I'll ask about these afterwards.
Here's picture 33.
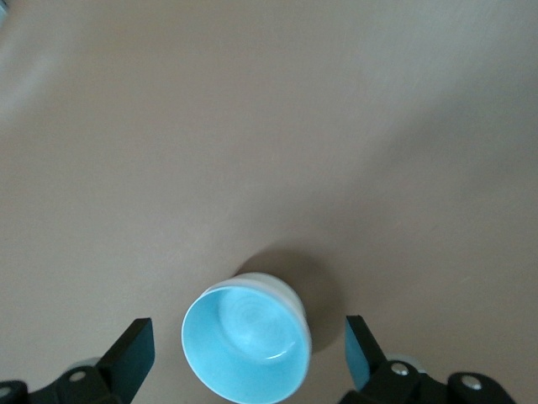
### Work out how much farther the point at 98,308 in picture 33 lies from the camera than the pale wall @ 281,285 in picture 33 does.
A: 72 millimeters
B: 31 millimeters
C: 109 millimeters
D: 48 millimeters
A

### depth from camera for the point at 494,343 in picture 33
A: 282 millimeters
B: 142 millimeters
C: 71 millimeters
A

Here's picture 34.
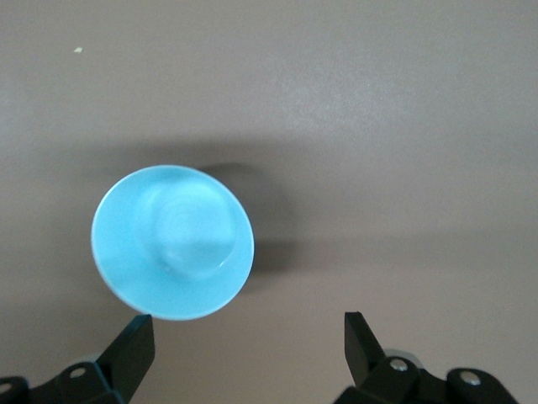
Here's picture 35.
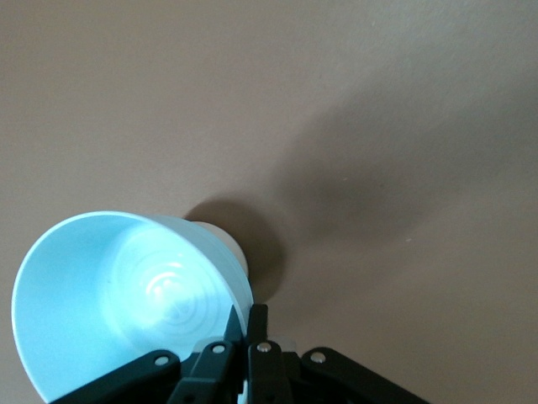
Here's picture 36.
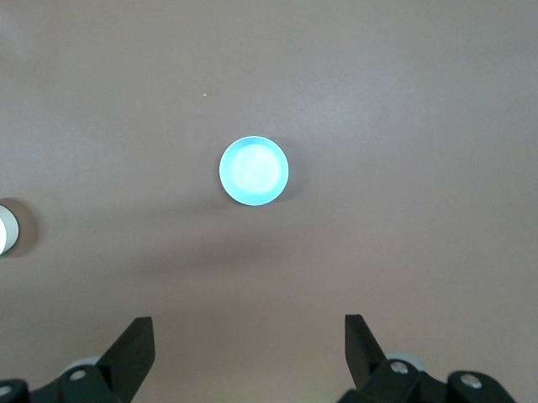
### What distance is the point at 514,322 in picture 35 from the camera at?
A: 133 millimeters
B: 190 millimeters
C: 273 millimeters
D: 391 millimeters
C

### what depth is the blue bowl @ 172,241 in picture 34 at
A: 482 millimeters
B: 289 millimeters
B

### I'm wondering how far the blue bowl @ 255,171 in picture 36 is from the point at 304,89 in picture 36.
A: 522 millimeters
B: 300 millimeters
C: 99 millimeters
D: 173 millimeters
D

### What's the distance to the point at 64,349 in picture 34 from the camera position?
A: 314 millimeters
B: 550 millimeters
A

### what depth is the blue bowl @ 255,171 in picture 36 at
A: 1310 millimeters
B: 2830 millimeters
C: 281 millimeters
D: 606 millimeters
D

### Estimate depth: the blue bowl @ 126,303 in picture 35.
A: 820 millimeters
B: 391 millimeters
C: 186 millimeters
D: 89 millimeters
C

